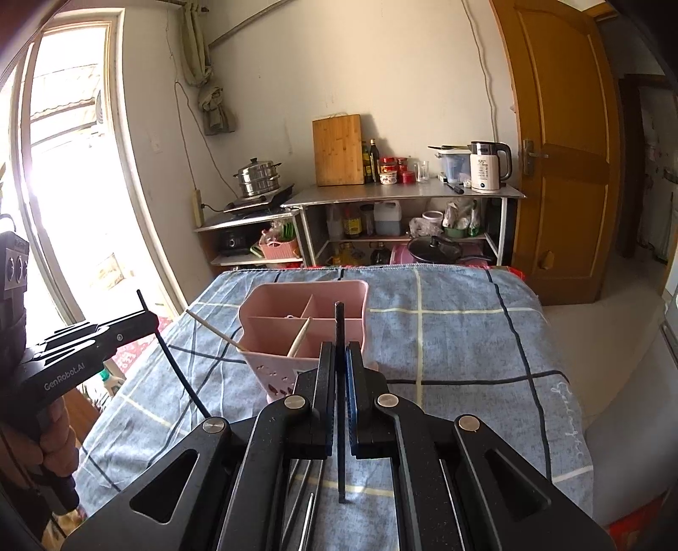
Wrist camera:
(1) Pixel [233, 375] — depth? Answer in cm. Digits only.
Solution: 38.3
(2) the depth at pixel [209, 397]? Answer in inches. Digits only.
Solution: 13.6
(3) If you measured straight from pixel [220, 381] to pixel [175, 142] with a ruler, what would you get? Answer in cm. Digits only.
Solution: 153.0
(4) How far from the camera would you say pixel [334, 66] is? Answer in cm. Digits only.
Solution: 118.4
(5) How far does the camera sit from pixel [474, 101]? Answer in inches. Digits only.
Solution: 43.0
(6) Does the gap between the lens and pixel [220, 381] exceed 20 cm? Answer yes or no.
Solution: yes
